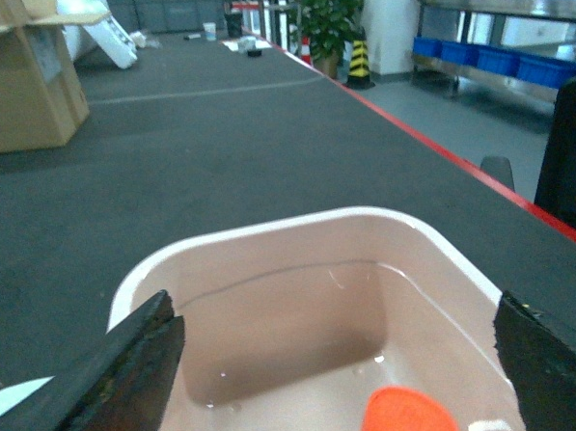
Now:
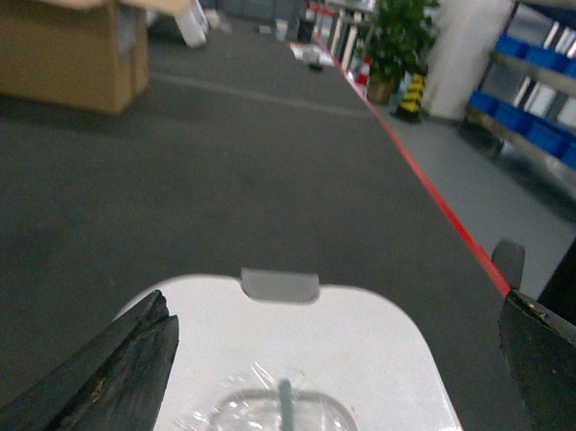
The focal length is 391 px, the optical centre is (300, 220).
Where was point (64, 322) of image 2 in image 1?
[60, 344]
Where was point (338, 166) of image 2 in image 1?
[302, 130]
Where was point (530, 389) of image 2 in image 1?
on the gripper
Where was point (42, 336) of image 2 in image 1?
[40, 364]
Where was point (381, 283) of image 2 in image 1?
hidden
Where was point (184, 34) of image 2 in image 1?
[112, 56]
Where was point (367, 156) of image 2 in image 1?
[328, 114]
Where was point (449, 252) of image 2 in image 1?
[436, 172]
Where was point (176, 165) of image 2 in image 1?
[138, 172]
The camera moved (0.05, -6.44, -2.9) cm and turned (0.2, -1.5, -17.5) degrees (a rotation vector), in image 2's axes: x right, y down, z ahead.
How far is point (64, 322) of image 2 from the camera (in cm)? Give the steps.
Match in image 1: (60, 344)
Lens distortion: small
Without the rotation = (60, 344) rotated by (-0.2, 1.5, 17.5) degrees = (48, 268)
Disparity in y = 268 − 322 = -54 px
Pixels from centre = 268 − 220 = 48 px
Depth = (focal length × move down − pixels from centre × move ahead) ÷ disparity = (391 × (-6.44) − 48 × (-2.9)) ÷ (-54) = (-2518.04 − (-139.2)) ÷ (-54) = -2378.84 ÷ (-54) = 44.1 cm
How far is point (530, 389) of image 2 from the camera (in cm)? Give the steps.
Match in image 1: it moves with the camera, so can't triangulate
Depth ≈ 8.8 cm
